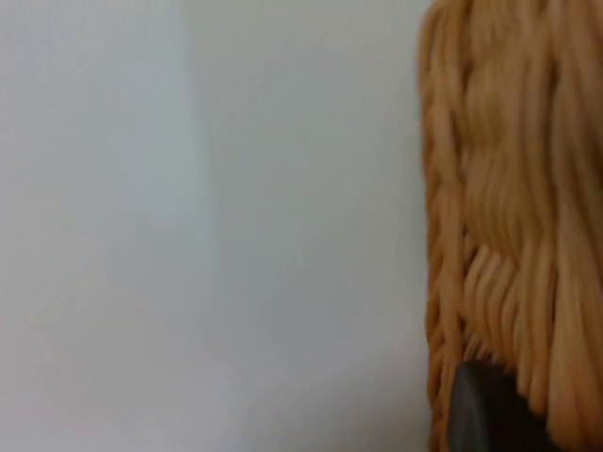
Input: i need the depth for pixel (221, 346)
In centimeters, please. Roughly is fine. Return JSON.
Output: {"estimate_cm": 14}
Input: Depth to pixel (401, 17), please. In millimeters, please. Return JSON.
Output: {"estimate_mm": 140}
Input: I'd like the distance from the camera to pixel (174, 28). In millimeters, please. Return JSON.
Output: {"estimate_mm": 125}
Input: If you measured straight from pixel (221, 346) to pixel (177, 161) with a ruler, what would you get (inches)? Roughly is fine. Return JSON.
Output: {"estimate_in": 2}
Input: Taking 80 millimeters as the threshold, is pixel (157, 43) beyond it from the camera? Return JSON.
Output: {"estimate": true}
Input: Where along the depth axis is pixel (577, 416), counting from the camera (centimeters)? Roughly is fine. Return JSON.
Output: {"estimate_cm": 9}
